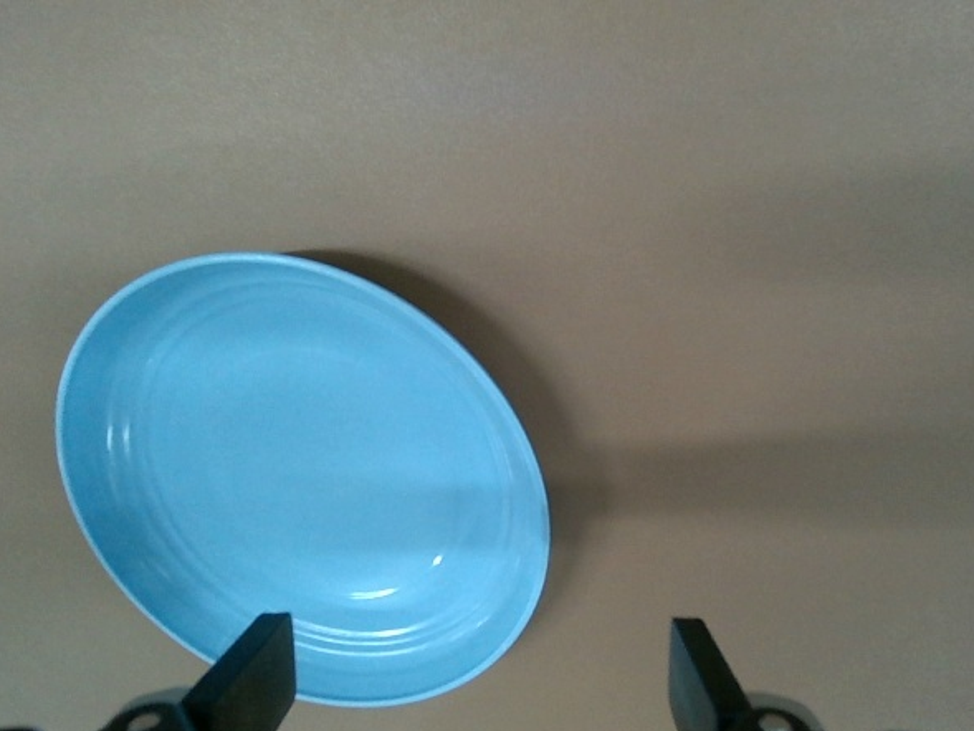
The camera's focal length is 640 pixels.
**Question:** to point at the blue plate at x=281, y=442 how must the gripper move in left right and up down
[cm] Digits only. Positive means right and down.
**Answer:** (-8.8, -3.1)

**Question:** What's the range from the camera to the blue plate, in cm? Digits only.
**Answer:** 25.8

